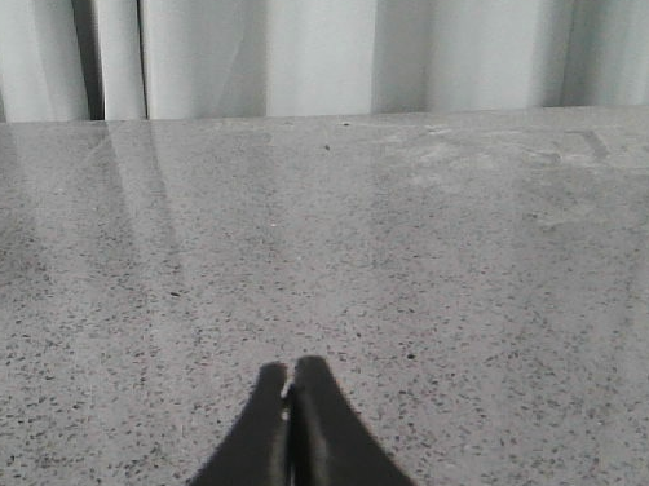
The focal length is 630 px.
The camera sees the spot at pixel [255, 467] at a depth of 8 centimetres.
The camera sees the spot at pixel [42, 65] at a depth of 62 centimetres.
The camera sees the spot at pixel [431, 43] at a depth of 64 centimetres.
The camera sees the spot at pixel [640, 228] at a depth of 39 centimetres.
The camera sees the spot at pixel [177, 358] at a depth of 28 centimetres.
